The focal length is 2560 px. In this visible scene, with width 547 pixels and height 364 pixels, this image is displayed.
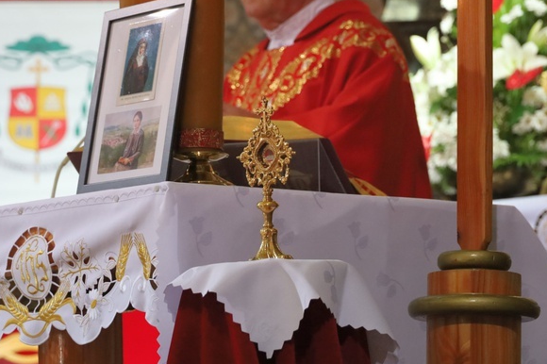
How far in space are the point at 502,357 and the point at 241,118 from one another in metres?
1.31

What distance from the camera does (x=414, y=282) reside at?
4796 mm

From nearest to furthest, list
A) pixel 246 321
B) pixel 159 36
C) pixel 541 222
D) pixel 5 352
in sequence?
pixel 246 321, pixel 159 36, pixel 541 222, pixel 5 352

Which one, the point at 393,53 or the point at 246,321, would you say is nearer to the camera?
the point at 246,321

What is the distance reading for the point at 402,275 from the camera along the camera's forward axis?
4.74m

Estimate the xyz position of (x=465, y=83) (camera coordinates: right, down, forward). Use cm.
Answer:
(33, -17, 438)

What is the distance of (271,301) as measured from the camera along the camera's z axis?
3.76 metres

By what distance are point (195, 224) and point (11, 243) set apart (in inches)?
21.3

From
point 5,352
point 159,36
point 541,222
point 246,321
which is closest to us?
point 246,321

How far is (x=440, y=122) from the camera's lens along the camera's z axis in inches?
341

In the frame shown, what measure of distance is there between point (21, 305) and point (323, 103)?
3.60 metres

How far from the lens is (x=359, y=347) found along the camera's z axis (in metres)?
4.11

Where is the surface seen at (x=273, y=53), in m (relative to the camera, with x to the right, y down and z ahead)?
(0.00, -0.44, 8.68)

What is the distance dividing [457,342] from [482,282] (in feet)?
0.35

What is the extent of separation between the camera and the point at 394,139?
7305 millimetres

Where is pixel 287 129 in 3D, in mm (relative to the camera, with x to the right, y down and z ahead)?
(27, -103, 5039)

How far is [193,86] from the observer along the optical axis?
4389mm

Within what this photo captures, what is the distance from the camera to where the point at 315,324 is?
3.96 metres

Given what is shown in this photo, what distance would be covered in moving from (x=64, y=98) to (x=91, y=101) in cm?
750

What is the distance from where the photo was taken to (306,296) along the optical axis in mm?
3724

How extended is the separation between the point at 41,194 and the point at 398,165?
188 inches

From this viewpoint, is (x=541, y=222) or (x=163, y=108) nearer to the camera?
(x=163, y=108)

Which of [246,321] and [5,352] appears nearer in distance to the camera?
[246,321]
